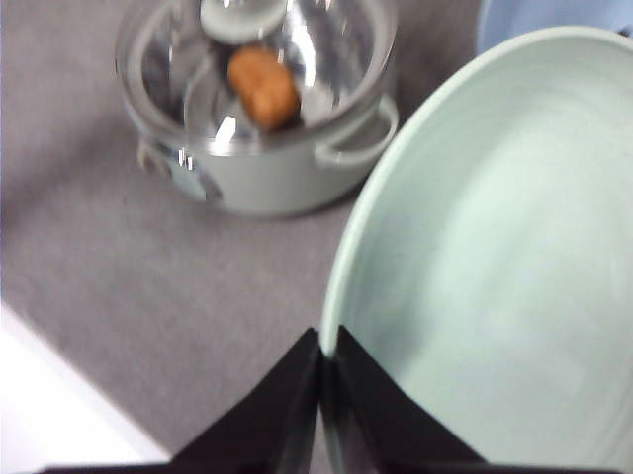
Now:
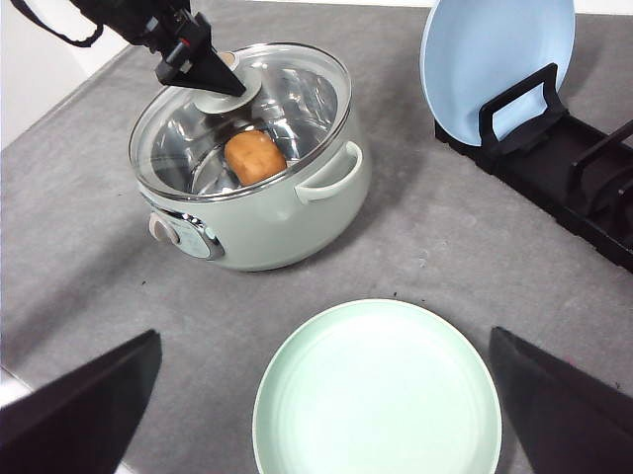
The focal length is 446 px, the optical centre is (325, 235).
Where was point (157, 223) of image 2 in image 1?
[147, 158]
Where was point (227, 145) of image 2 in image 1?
[232, 67]
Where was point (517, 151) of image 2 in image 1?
hidden
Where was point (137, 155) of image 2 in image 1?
[126, 69]
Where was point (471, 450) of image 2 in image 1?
hidden
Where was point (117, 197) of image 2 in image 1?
[91, 88]
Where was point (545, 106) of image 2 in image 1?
hidden
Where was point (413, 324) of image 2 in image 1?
hidden
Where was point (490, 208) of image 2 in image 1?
hidden
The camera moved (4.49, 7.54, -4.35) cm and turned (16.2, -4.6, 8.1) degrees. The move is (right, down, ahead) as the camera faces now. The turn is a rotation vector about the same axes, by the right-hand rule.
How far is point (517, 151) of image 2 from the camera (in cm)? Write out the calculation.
Match in image 1: hidden, so can't triangulate
Depth ≈ 50.8 cm
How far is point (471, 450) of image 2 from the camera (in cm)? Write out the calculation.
Match in image 1: hidden, so can't triangulate
Depth ≈ 34.3 cm
